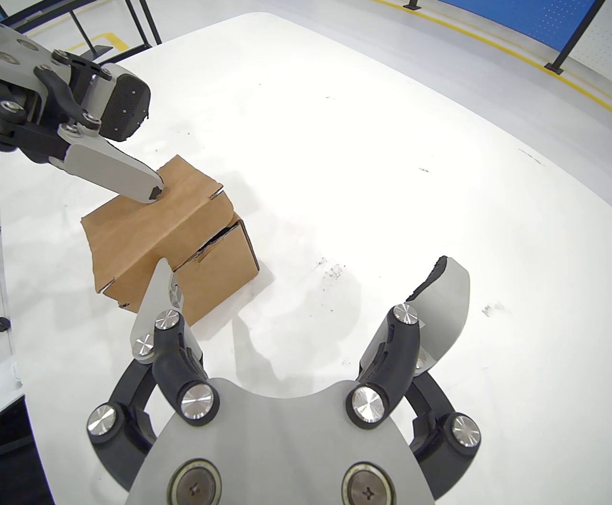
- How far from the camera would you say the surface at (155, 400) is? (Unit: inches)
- about 6.8 inches
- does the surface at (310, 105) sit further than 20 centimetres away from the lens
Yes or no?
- yes
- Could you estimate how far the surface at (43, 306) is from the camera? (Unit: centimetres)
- about 21.5 centimetres
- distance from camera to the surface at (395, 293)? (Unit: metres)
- about 0.198 metres
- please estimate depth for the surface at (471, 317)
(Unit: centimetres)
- about 18.5 centimetres
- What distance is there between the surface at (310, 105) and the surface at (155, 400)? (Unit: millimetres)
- about 376 millimetres
